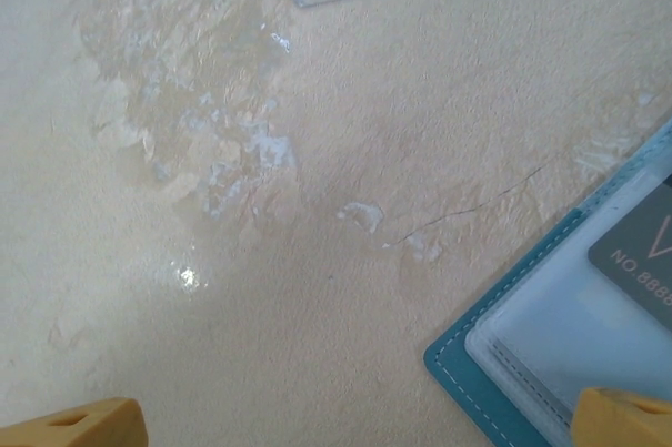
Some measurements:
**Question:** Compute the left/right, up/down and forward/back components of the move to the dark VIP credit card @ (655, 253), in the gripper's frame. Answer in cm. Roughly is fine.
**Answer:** right by 7, up by 3, forward by 2

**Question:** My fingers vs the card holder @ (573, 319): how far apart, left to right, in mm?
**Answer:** right by 55

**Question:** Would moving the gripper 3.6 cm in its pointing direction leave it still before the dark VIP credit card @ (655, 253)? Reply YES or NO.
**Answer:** NO.

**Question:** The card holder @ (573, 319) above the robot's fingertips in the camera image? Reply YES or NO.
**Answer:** YES.

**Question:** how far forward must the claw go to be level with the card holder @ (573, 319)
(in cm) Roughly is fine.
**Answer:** 2

